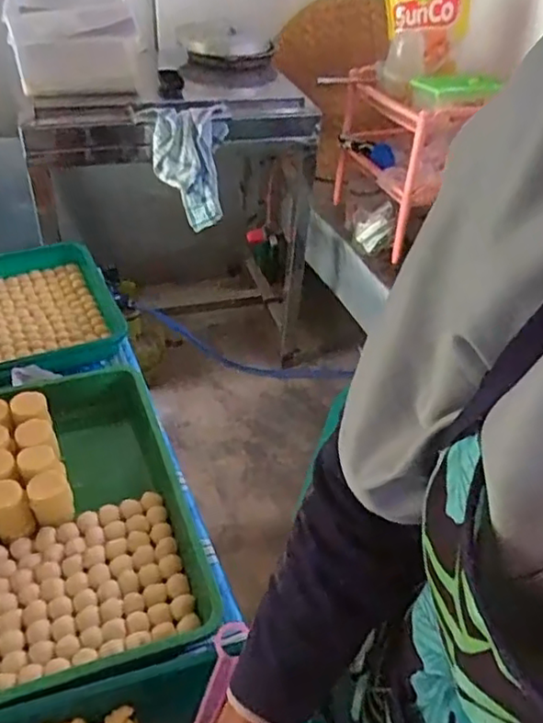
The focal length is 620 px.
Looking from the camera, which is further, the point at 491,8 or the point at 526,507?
the point at 491,8

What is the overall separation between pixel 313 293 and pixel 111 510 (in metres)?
1.29

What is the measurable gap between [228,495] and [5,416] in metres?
0.94

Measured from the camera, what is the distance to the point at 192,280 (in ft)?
6.62

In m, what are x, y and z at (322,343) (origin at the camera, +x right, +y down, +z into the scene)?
(0.157, -0.056, 1.909)

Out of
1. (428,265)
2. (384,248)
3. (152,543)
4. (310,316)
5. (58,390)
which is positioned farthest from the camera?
(310,316)

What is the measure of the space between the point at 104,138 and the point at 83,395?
0.85m

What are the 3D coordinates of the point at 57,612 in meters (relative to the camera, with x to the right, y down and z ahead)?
(-0.184, 0.216, 0.523)

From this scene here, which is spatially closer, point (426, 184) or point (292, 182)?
point (426, 184)

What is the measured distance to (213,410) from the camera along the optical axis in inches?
70.36

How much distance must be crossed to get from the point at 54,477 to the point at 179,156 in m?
0.93

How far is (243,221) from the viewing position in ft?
6.45

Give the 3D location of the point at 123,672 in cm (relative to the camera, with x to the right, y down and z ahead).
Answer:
(-11.2, 23.5, 45.9)

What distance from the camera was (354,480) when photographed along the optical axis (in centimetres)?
34.5

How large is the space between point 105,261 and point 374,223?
2.637 ft

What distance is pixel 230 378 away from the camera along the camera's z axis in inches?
73.60

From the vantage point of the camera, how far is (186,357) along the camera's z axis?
183.0cm

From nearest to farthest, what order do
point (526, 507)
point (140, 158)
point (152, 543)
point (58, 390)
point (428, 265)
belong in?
point (526, 507) < point (428, 265) < point (152, 543) < point (58, 390) < point (140, 158)

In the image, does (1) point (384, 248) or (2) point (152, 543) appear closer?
(2) point (152, 543)

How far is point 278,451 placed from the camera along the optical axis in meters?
1.68

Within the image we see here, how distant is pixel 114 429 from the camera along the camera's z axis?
734 mm

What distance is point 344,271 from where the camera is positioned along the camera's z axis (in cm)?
178.9

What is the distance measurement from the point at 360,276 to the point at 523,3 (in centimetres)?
74.0
